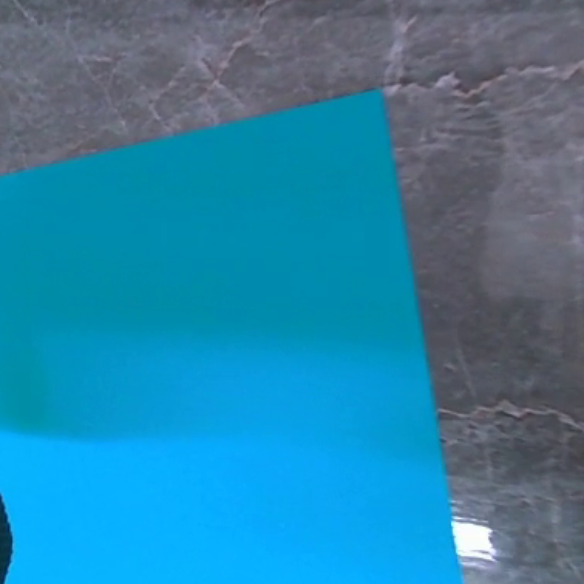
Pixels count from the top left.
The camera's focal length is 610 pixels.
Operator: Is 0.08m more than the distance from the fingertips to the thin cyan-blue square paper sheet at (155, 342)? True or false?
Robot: True.
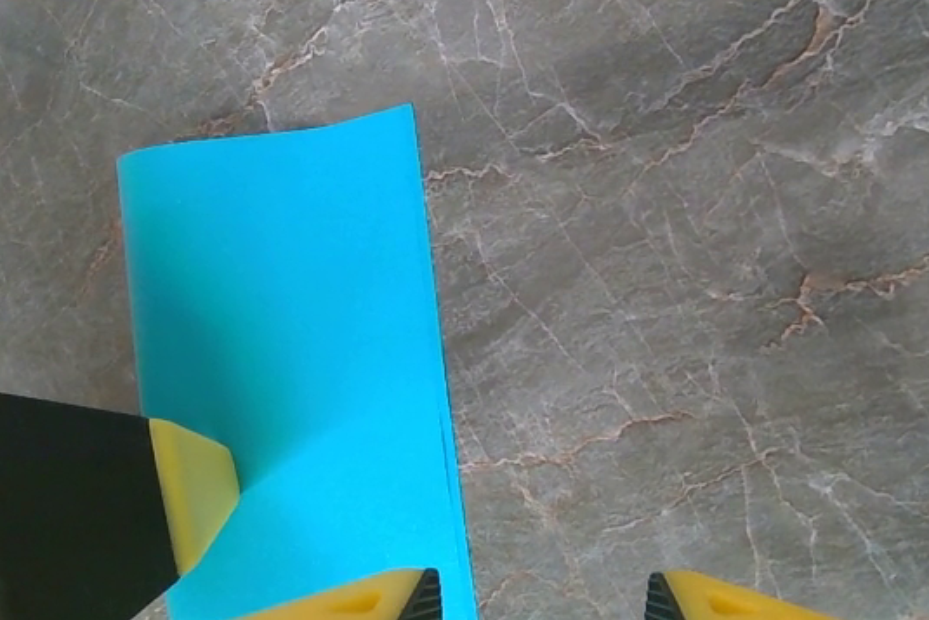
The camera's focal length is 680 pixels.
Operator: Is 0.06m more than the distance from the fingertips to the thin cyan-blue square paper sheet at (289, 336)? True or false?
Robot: False.
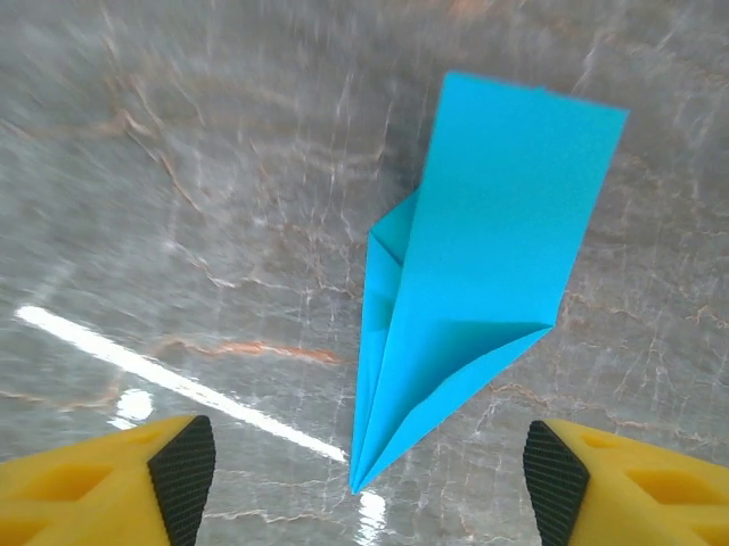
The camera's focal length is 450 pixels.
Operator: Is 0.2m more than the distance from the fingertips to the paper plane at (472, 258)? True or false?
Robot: True.
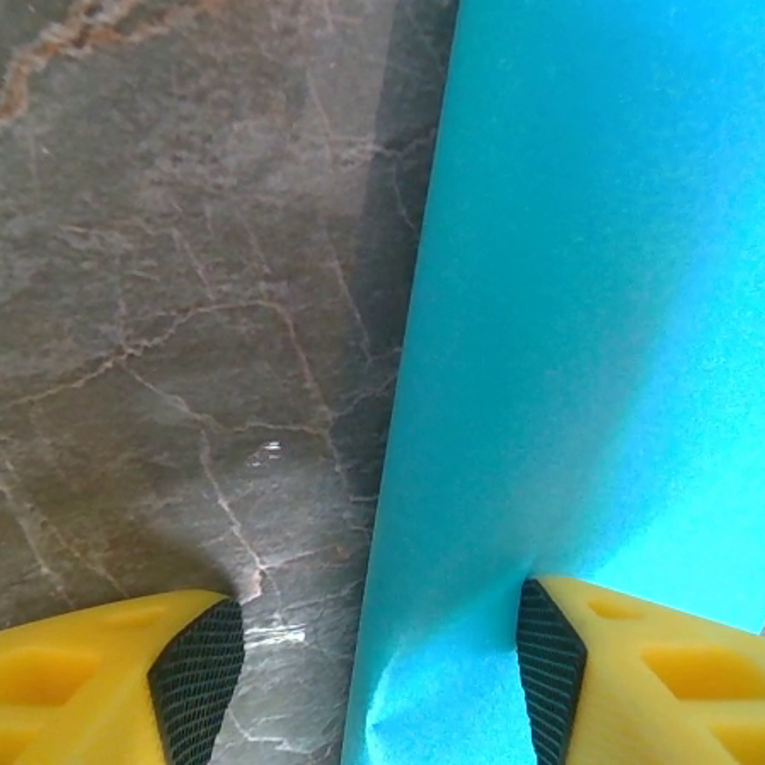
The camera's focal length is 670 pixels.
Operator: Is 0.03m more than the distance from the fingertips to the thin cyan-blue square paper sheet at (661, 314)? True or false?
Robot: False.
